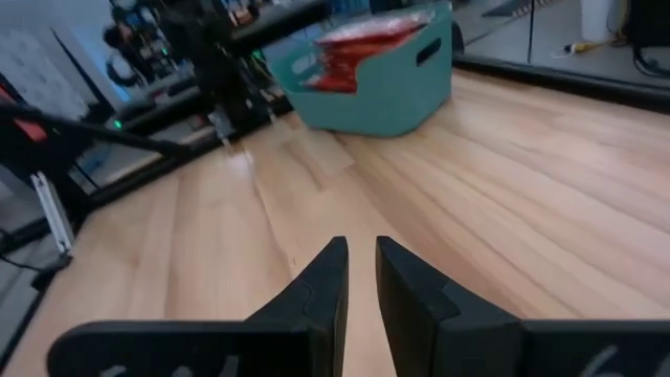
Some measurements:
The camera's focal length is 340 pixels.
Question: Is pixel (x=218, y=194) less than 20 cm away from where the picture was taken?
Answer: No

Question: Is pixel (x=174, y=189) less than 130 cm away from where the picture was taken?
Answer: Yes

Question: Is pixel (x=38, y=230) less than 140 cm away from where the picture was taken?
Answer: Yes

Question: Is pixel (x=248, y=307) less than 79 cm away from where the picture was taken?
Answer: Yes

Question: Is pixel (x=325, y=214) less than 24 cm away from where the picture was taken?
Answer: No

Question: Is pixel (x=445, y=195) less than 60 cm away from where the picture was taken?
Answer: Yes

